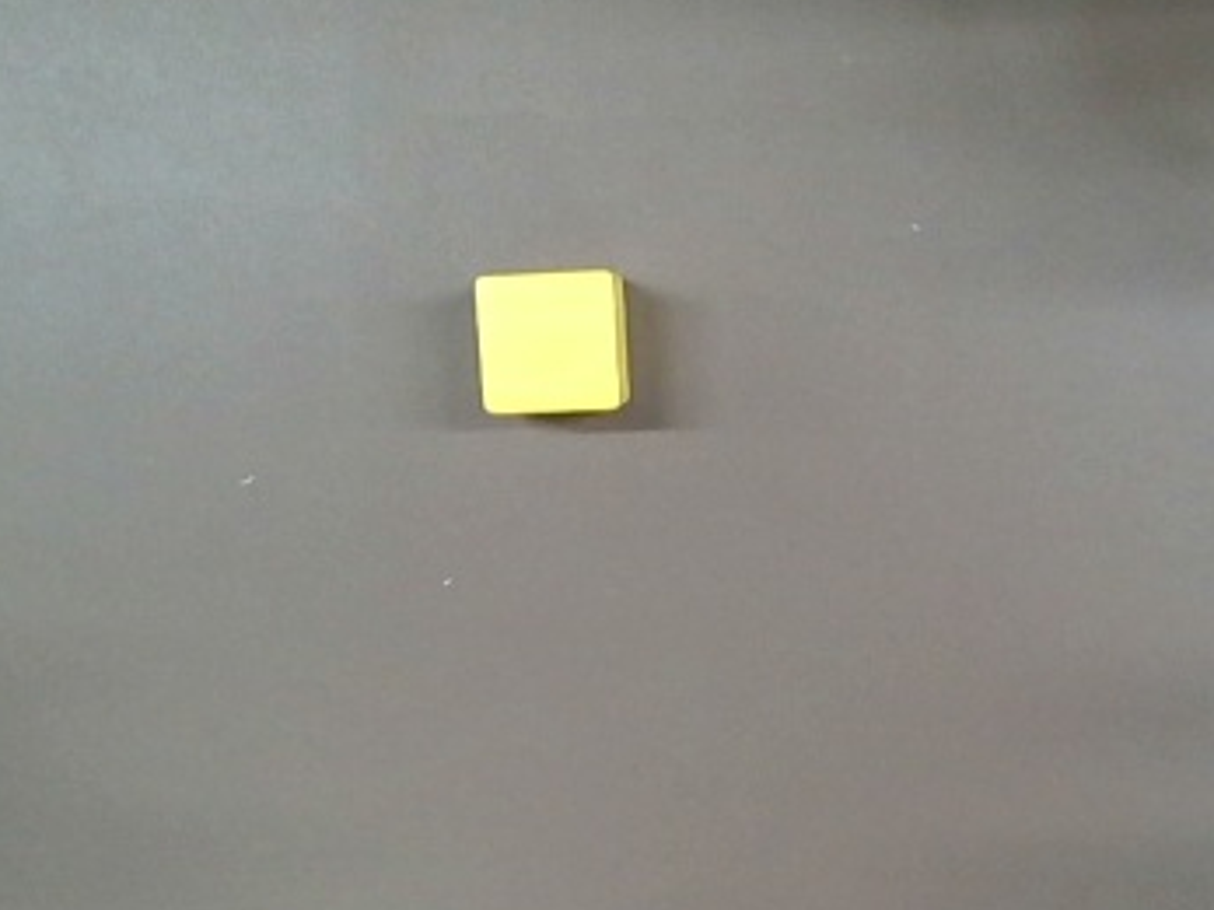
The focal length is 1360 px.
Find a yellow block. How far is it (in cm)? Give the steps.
Position in the image: (551, 330)
Edge pixels: (481, 346), (625, 339)
Size in pixels = sqrt((625 - 481)^2 + (346 - 339)^2) = 144 px
Real size ≈ 5.2 cm
Distance = focal length * real size / size in pixels = 1360 * 5.2 / 144 = 49.1 cm
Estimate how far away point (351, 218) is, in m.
0.524
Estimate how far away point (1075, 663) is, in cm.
56.2
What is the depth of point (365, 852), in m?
0.584
